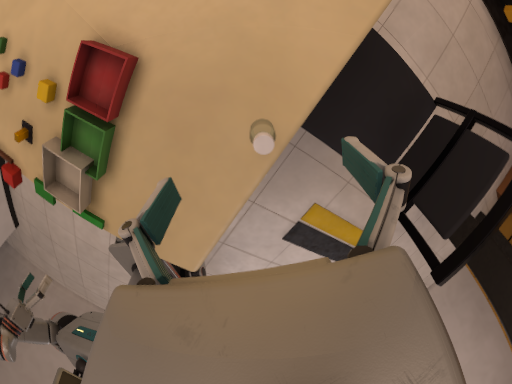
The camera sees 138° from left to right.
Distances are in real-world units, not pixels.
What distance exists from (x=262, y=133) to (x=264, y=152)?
2.9 centimetres

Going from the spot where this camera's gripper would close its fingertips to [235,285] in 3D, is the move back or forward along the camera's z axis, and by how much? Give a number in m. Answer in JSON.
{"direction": "back", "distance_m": 0.119}

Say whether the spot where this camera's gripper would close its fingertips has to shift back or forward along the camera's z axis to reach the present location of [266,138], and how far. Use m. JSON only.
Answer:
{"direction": "forward", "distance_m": 0.135}

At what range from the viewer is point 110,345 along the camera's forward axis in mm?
39

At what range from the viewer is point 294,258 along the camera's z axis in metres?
1.69

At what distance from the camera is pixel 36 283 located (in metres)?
1.98

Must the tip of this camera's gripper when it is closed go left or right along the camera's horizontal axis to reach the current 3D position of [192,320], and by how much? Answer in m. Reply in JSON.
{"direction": "left", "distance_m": 0.016}

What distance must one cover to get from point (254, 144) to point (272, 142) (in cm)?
2.7

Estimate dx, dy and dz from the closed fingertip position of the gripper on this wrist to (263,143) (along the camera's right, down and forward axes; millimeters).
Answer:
(11, -54, 139)

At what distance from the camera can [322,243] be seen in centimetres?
157.8

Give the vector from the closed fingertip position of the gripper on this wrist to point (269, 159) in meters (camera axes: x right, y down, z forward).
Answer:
(0.027, -0.046, 0.246)

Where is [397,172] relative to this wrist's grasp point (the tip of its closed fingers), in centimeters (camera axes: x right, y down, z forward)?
(7.9, 0.8, -7.1)

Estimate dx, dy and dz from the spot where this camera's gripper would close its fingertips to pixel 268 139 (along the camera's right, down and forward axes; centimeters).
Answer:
(1.8, -5.9, 13.6)

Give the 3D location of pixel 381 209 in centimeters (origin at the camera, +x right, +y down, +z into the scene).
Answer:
(5.6, 0.8, 8.4)

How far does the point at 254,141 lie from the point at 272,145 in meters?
0.03

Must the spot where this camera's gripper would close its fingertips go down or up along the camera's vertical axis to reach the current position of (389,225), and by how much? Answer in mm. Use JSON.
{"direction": "down", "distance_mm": 34}

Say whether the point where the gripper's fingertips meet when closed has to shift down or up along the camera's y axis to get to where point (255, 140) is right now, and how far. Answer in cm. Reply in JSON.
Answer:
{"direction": "up", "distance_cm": 5.8}

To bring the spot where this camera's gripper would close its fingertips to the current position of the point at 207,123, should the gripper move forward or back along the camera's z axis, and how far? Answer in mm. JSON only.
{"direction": "forward", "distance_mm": 204}

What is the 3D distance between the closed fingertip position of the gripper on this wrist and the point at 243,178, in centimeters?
27.0

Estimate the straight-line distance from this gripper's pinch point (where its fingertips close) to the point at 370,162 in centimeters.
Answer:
8.9
